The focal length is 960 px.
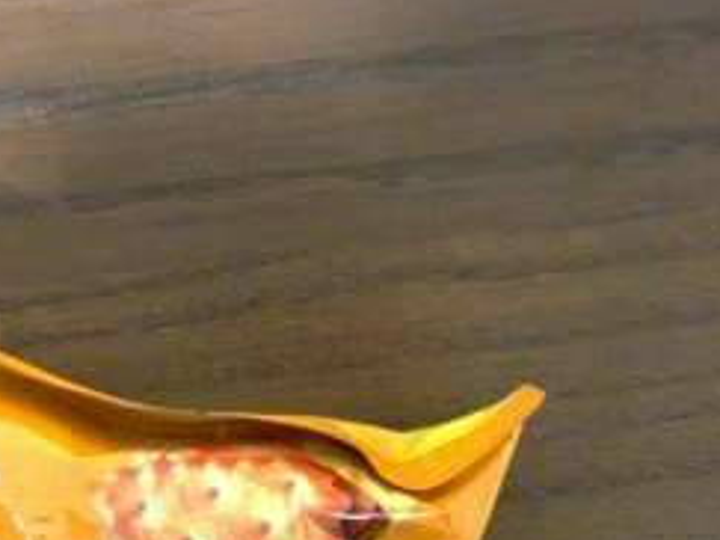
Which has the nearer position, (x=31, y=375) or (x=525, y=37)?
(x=31, y=375)

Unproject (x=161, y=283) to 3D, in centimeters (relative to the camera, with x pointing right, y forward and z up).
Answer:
(-2.3, 10.8, -0.1)

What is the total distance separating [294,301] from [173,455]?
3.2 centimetres

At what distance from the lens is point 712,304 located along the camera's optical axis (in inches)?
4.38

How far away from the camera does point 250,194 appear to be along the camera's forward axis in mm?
109

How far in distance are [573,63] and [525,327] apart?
29 millimetres

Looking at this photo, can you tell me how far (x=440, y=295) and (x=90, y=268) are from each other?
0.129ft

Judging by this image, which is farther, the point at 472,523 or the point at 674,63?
the point at 674,63

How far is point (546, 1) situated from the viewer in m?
0.11

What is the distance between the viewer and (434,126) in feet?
0.37

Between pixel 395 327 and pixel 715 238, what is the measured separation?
0.113 feet

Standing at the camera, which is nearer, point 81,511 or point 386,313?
point 81,511

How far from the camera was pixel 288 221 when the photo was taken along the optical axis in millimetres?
109

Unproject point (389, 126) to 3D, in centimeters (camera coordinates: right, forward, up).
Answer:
(0.3, 11.1, 1.6)

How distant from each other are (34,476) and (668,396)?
2.67 inches

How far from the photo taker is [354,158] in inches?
4.35

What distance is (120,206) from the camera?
4.27 inches

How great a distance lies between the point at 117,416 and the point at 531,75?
6.0 centimetres

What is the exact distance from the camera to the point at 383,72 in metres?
0.11

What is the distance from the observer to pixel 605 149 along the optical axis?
0.11 meters

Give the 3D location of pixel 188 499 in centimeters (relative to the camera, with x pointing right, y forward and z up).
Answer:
(-1.4, 7.7, -1.9)
